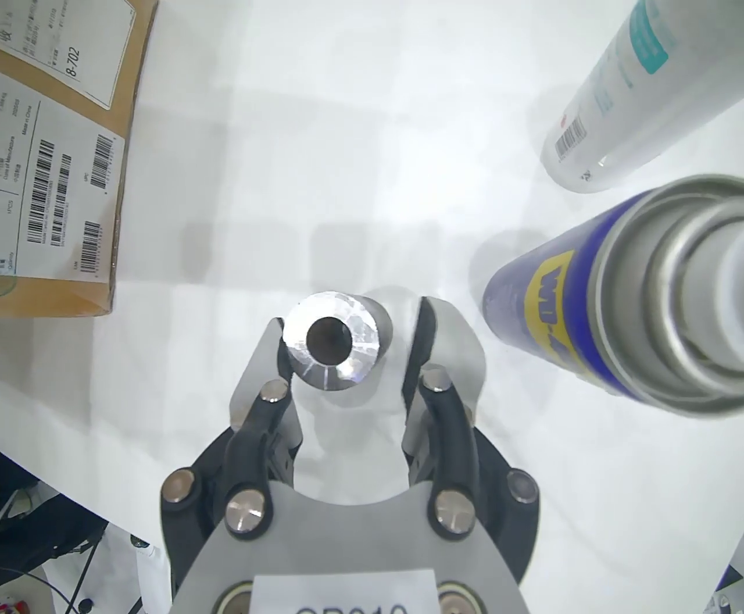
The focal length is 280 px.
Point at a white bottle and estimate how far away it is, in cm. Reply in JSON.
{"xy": [616, 110], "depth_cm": 8.2}
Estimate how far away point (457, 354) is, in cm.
9.5
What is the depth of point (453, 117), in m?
0.142
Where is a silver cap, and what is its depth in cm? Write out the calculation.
Pixel: (336, 349)
Edges: (296, 306), (372, 367)
Size in the image = √((372 − 296)² + (367 − 306)²) = 97 px
True size ≈ 3.4 cm
Depth = focal length × true size / size in the image = 280 × 3.4 / 97 = 9.8 cm
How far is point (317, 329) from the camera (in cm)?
9.8
